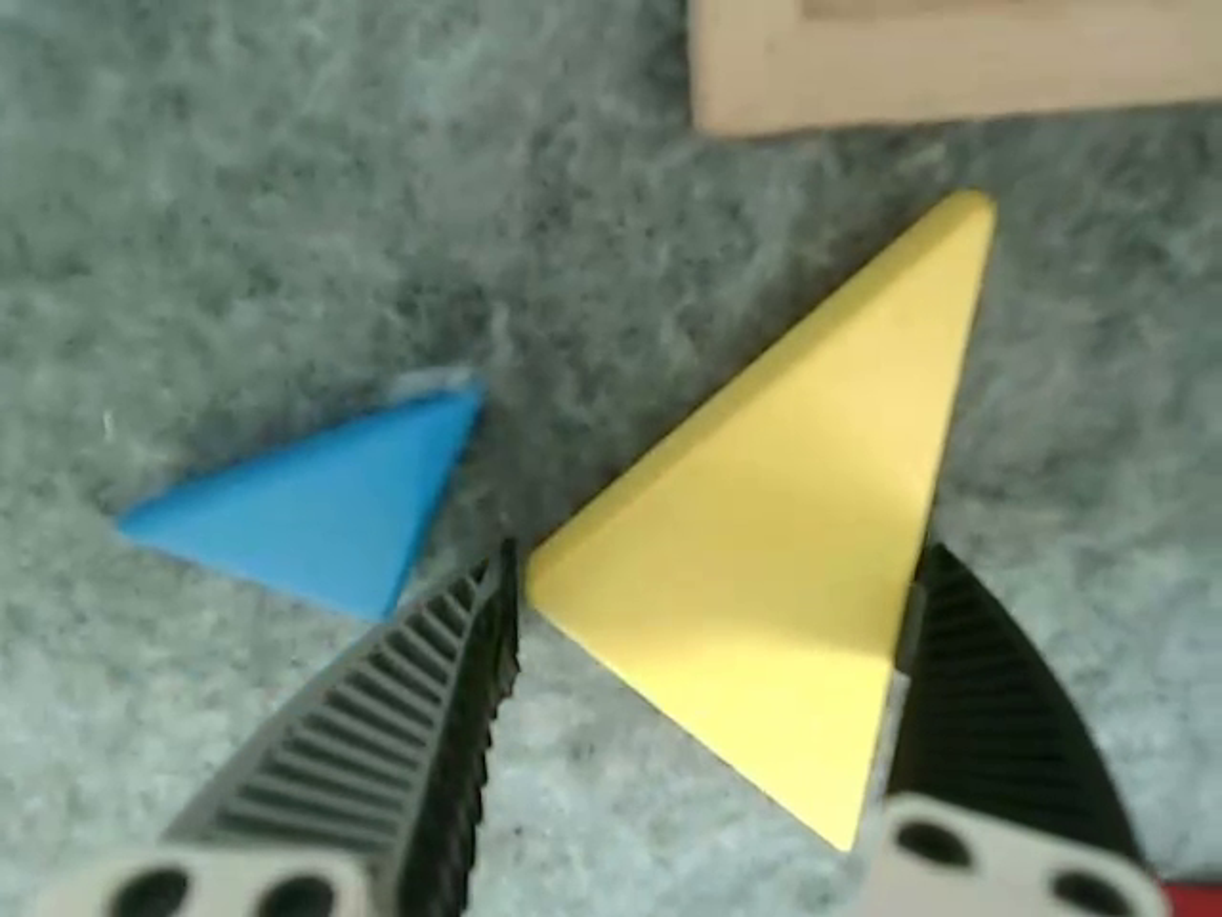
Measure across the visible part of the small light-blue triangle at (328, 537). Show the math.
True span ~ 2.4 cm
Edge pixels: (294, 444), (357, 616)
Span in pixels = sqrt((357 - 294)**2 + (616 - 444)**2) = 183 px
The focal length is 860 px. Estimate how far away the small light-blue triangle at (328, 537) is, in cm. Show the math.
Depth = focal length * true span / span in pixels = 860 * 2.4 / 183 = 11.3 cm
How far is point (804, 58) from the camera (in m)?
0.086
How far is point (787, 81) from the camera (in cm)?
8.7
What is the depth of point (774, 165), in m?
0.099
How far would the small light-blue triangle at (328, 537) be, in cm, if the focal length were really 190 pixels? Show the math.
Depth = focal length * true span / span in pixels = 190 * 2.4 / 183 = 2.5 cm
